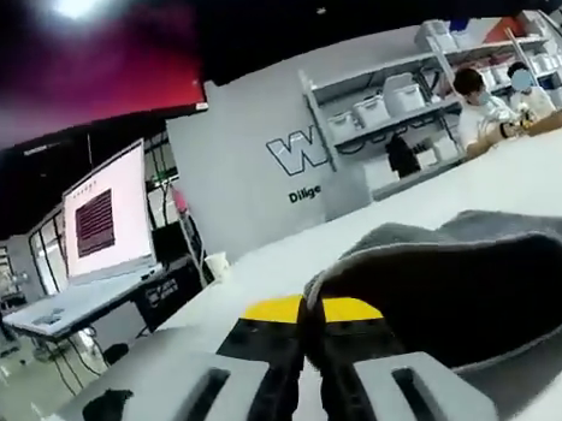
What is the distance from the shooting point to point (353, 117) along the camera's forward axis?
2.385m

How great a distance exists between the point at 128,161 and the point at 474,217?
647mm

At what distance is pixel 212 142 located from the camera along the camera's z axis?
9.929 ft

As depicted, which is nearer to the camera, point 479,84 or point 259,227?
point 479,84

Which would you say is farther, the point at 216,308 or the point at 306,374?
the point at 216,308

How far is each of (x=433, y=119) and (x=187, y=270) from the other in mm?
3406

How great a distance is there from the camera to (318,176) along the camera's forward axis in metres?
2.977

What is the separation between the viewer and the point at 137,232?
0.408m

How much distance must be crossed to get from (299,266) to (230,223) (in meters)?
2.494

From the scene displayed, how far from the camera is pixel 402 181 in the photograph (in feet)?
7.340

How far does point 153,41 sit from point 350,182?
1821 mm

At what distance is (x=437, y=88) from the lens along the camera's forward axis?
2.431m

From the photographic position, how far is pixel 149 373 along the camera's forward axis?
274 mm

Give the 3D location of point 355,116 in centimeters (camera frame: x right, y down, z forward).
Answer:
(74.0, -94.1, 235.4)

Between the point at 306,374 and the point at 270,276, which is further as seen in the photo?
the point at 270,276

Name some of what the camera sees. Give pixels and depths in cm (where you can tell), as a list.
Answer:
- open laptop [105,224]: 44.0 cm
- grey towel [484,279]
- white table [496,177]

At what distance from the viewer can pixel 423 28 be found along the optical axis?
212.0 cm

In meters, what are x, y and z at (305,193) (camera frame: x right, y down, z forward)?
(0.281, -0.204, 2.978)
